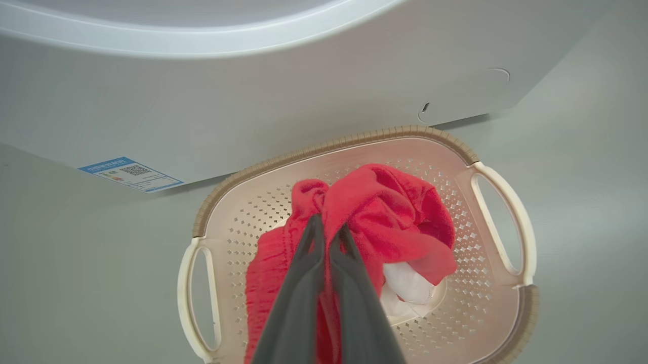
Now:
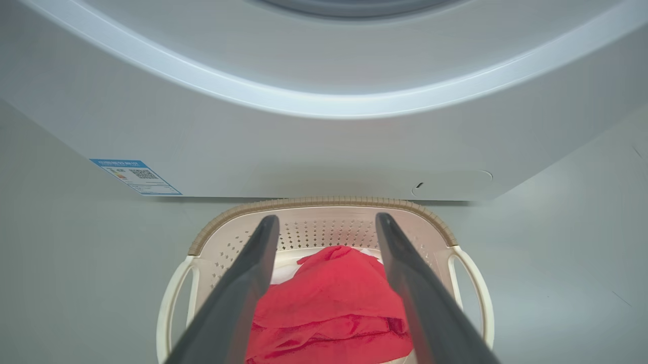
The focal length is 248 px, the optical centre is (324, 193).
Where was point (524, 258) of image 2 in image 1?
[563, 163]
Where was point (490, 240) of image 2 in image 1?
[520, 153]
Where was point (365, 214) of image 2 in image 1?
[367, 153]
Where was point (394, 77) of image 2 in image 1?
out of view
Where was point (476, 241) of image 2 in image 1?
[504, 157]
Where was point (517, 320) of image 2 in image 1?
[563, 231]
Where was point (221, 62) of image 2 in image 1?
[145, 12]
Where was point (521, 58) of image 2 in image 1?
out of view
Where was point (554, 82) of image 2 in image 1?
out of view
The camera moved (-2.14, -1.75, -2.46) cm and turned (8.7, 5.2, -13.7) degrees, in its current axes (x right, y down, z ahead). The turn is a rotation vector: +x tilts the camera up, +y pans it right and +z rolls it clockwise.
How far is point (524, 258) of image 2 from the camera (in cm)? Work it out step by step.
Match in image 1: (563, 163)
Lens distortion: too large to triangulate
Estimated depth: about 42.9 cm
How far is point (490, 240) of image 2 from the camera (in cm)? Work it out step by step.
Match in image 1: (520, 153)
Lens distortion: small
Corrected for the turn = (520, 153) rotated by (-8.7, -5.2, 13.7) degrees = (485, 234)
Shift in y = 234 - 240 = -6 px, too small to triangulate
Estimated depth: about 42.3 cm
